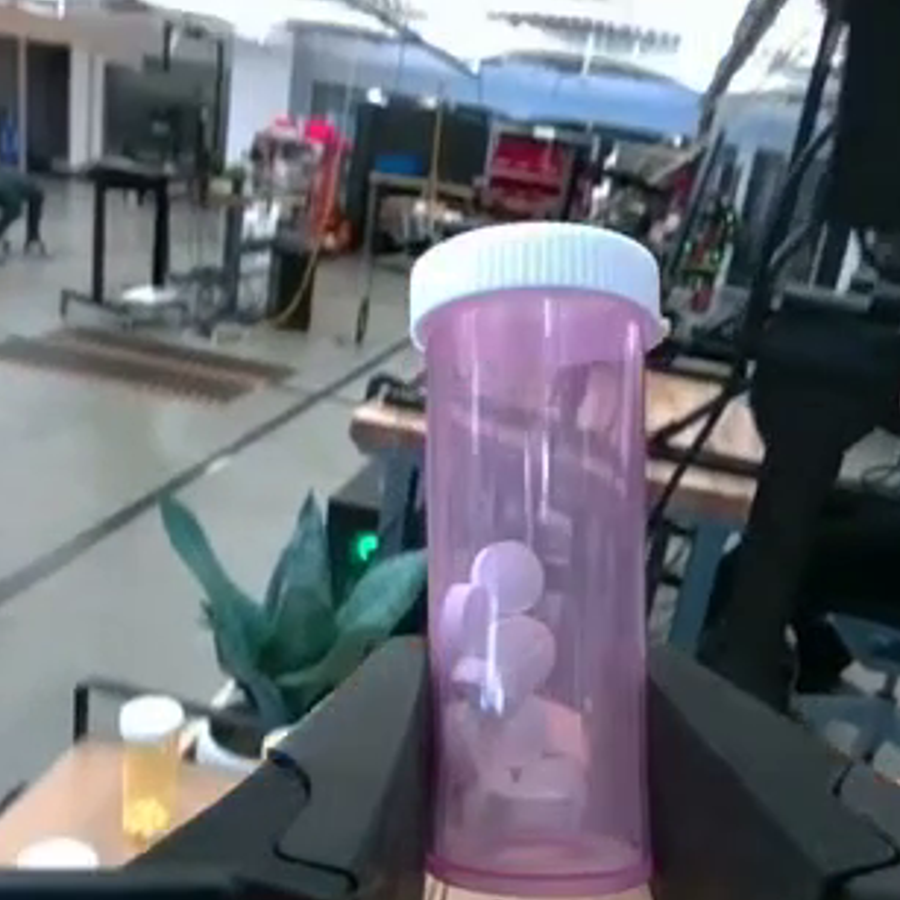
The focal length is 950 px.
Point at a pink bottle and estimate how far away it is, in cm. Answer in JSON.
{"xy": [532, 291], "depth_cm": 9.6}
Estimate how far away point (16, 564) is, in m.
2.82
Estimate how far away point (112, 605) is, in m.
2.68
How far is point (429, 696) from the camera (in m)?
0.09
